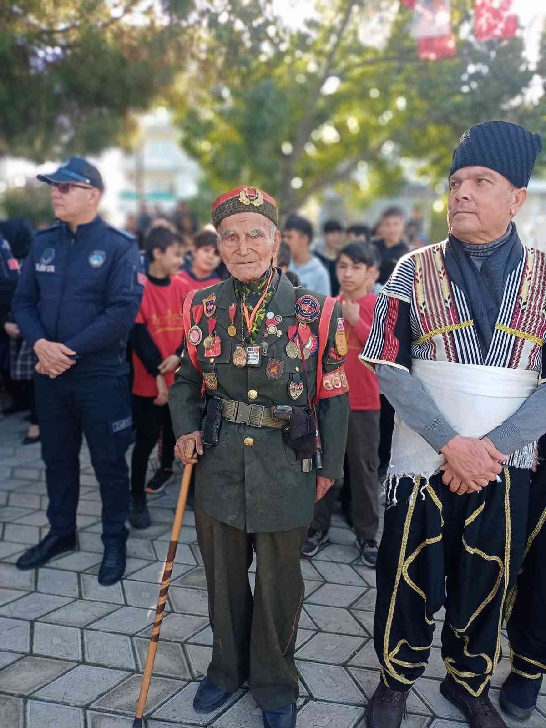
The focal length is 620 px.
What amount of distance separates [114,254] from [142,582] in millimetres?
1829

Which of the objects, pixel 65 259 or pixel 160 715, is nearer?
pixel 160 715

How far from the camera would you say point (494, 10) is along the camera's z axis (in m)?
6.71

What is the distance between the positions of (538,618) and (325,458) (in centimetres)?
107

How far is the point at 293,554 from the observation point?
2412mm

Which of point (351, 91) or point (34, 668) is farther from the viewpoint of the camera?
point (351, 91)

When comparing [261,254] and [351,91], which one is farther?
[351,91]

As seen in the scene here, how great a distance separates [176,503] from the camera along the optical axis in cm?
456

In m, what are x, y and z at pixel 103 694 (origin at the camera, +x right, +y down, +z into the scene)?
(-0.70, 1.36, 2.55)

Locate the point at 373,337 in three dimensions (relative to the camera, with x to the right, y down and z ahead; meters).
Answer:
(0.39, -0.10, 2.38)

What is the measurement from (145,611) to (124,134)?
726 centimetres

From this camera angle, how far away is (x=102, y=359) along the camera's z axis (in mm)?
3461

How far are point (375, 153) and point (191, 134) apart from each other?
4201 mm

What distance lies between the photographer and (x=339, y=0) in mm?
9258

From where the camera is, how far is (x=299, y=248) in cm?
556

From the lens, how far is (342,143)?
13.8m

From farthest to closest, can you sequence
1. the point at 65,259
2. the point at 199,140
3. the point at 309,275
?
the point at 199,140
the point at 309,275
the point at 65,259

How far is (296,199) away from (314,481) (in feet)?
39.0

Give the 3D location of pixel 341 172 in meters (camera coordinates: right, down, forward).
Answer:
(1.48, -4.13, 13.36)

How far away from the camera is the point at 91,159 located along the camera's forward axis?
10.2 meters

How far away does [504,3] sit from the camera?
262 inches

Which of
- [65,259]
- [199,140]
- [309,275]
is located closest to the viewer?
[65,259]

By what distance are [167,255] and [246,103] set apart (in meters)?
5.44
